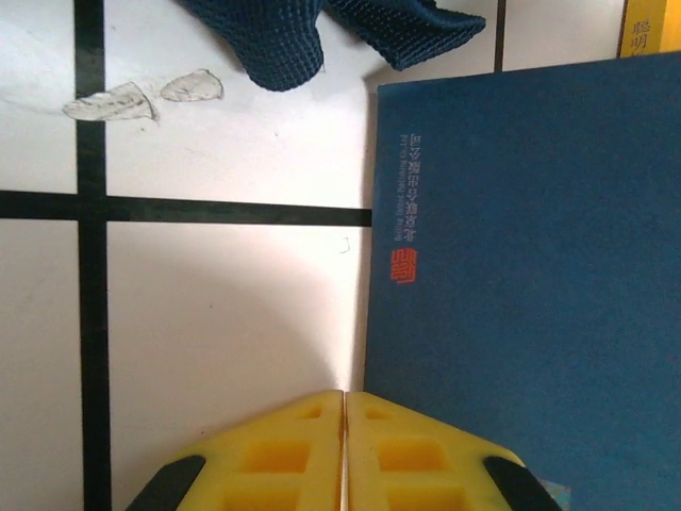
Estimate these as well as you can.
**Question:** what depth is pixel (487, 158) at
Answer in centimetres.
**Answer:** 8.2 centimetres

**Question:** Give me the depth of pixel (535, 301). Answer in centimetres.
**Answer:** 8.0 centimetres

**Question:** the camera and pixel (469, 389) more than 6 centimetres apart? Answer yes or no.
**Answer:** yes

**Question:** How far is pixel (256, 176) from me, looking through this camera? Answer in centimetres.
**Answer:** 7.8 centimetres

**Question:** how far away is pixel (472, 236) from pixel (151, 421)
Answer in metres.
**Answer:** 0.068 metres

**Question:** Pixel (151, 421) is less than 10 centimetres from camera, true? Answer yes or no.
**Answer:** yes

